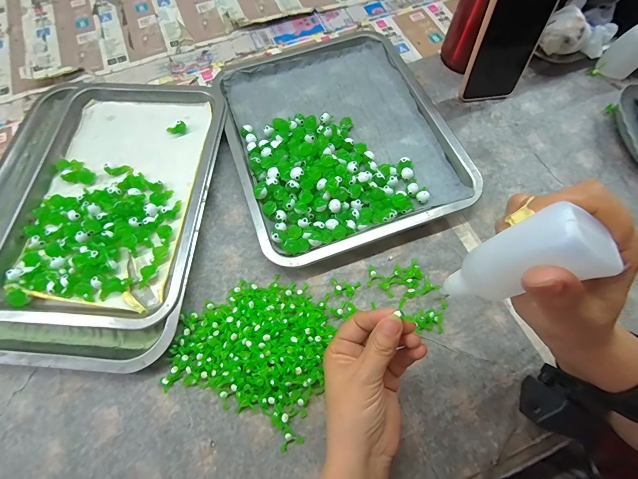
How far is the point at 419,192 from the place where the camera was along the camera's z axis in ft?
1.137

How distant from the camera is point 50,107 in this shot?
39.7cm

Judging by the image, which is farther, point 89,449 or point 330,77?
point 330,77

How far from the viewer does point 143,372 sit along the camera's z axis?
0.289 metres

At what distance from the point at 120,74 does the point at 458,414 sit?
0.602m

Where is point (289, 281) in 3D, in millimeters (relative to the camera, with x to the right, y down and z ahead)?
(-32, 45, 323)

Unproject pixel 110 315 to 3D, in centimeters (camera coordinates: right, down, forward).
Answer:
(-20.6, 7.5, 29.6)

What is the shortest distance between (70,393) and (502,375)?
16.16 inches

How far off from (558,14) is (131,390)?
0.674m

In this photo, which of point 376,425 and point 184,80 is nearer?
point 376,425

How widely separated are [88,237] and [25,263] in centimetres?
6.8

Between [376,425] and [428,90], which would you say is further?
[428,90]

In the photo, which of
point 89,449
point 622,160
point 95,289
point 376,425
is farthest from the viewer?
point 622,160

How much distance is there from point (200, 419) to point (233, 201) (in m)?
0.228

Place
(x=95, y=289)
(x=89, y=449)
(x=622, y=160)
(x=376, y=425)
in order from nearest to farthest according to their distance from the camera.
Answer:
(x=376, y=425), (x=89, y=449), (x=95, y=289), (x=622, y=160)

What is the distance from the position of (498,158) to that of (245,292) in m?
0.349

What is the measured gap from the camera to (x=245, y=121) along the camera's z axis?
0.403 m

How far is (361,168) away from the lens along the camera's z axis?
372 mm

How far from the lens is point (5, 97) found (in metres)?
0.424

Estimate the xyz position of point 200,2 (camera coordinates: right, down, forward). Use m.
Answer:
(-0.199, -0.395, 0.500)

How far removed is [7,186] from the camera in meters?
0.350

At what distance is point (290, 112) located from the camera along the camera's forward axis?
41.1cm

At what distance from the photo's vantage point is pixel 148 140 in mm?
392
